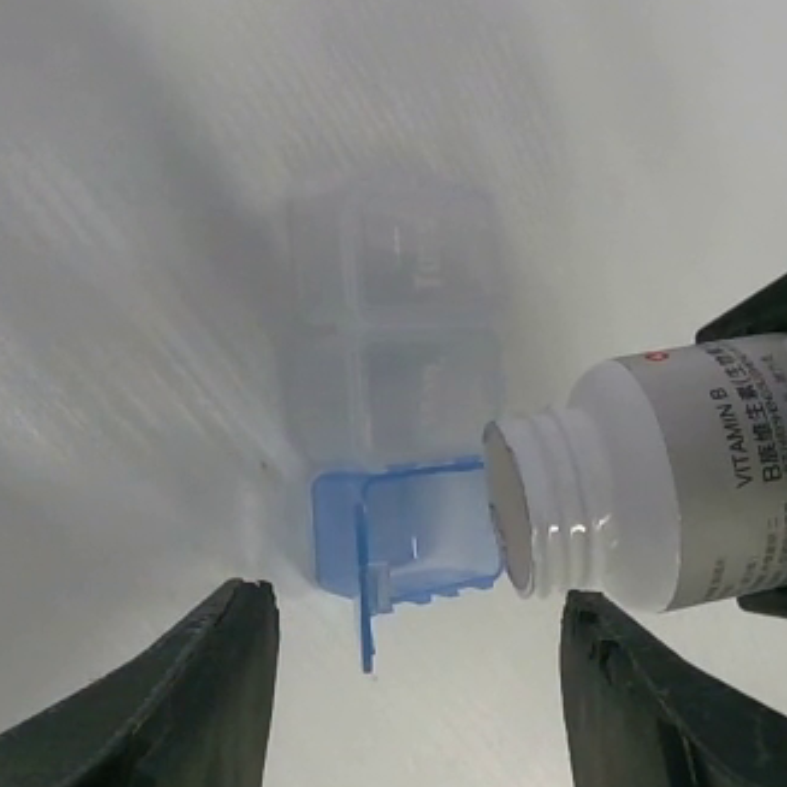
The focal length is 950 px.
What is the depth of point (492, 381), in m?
0.236
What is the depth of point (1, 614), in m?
0.163
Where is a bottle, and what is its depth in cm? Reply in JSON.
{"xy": [711, 472], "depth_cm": 16.2}
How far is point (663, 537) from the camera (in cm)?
16.4
